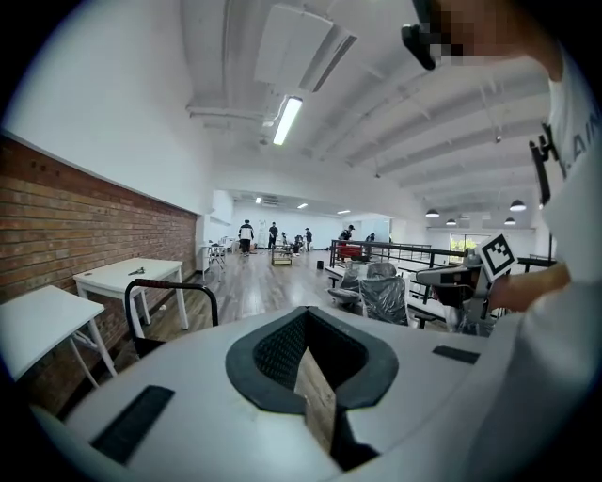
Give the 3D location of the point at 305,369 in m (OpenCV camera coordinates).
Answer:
(0.012, 1.079, 0.934)

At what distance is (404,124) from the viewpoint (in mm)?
2093

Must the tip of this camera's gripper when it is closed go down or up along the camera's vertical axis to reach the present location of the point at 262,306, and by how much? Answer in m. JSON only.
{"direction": "down", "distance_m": 0.929}

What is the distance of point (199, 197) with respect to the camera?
2.440 m

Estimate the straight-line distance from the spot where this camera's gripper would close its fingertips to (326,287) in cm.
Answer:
295.2

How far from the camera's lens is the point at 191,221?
8.093 ft

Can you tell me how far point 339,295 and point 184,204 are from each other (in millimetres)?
2778

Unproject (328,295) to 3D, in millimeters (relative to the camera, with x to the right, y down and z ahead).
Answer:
(460, 1023, 2489)

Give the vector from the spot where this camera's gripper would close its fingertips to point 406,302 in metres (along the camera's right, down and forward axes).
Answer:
(1.056, 0.599, 1.097)

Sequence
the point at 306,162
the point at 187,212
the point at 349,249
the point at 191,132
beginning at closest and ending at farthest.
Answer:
the point at 191,132 < the point at 187,212 < the point at 306,162 < the point at 349,249

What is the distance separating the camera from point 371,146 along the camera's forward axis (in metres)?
3.128

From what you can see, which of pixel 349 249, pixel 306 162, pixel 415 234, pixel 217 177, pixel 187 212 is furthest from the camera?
pixel 415 234

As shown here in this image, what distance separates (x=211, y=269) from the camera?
3269 millimetres

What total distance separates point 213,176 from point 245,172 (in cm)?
80.0

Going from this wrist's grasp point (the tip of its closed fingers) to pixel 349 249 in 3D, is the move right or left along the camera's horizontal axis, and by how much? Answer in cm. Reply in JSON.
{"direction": "right", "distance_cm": 136.8}

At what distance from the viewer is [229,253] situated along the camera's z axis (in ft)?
17.735

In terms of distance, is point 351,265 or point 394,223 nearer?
point 351,265

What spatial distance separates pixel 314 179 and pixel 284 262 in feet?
9.120

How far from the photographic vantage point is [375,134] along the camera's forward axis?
259.4 centimetres

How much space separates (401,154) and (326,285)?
412.4 cm

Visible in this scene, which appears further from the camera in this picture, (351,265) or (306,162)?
(306,162)

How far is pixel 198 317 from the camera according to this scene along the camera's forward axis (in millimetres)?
1375

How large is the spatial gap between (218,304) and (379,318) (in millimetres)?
2069

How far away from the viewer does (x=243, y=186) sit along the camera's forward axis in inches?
123.89

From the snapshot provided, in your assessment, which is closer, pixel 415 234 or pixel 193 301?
pixel 193 301

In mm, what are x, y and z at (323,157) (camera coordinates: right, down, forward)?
(555, -2354, 3721)

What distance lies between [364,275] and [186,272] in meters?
3.107
